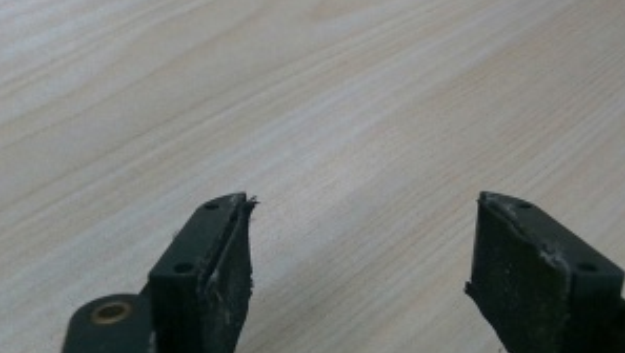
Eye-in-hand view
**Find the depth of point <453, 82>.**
Approx. 0.176 m

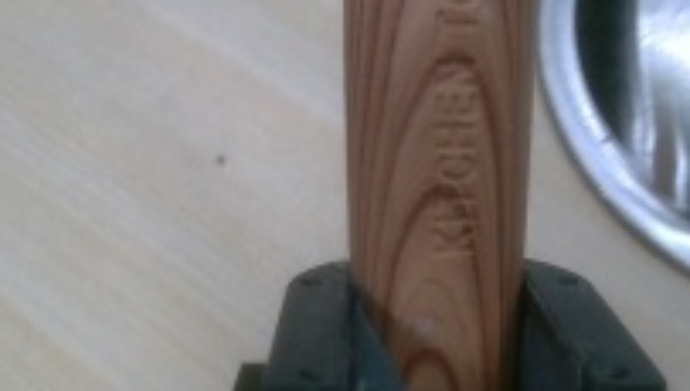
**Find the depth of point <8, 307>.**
Approx. 0.176 m

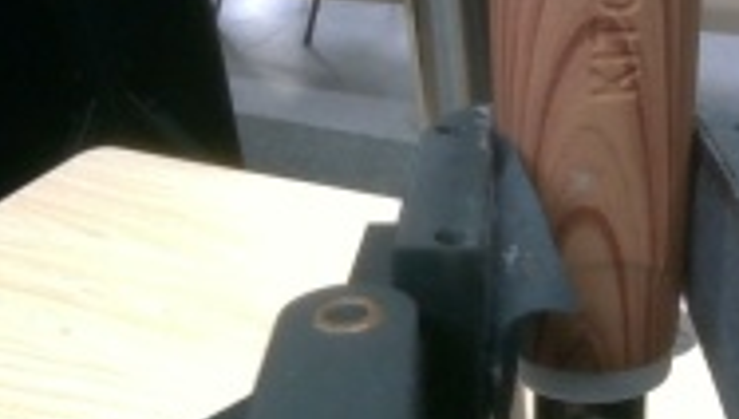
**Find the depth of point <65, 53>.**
Approx. 1.434 m

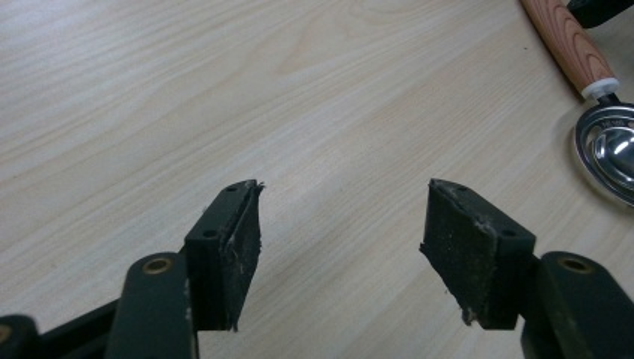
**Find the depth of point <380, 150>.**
Approx. 0.174 m

